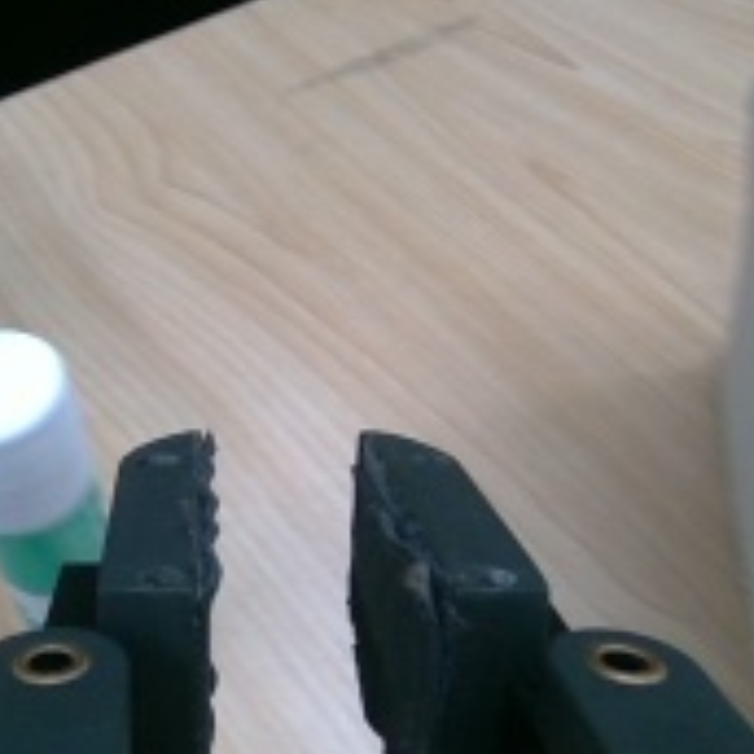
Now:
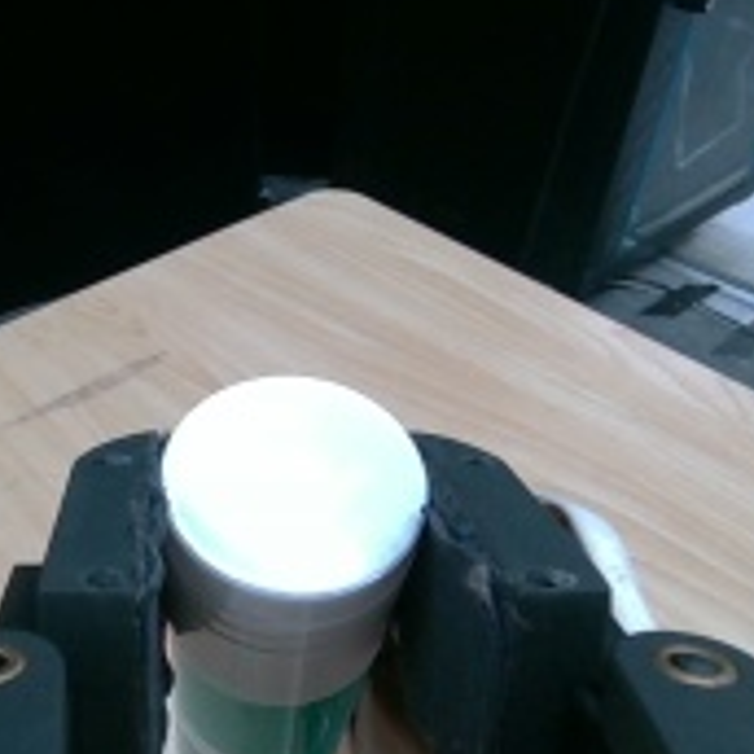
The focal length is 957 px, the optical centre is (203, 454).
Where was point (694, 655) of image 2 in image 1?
on the gripper
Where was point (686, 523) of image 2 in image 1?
out of view
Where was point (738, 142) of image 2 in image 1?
out of view
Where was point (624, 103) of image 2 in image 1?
out of view
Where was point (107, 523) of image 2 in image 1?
on the gripper
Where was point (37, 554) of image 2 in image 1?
[338, 219]
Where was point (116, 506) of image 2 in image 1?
on the gripper
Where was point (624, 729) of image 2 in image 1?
on the gripper
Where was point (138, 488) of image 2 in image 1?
on the gripper
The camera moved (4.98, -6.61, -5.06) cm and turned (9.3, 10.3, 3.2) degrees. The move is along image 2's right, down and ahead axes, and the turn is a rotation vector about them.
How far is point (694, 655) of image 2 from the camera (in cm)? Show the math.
Same point in image 1: it moves with the camera, so can't triangulate
Depth: about 7.2 cm
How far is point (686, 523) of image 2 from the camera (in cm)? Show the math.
Same point in image 1: out of view, so can't triangulate
Depth: about 38.7 cm
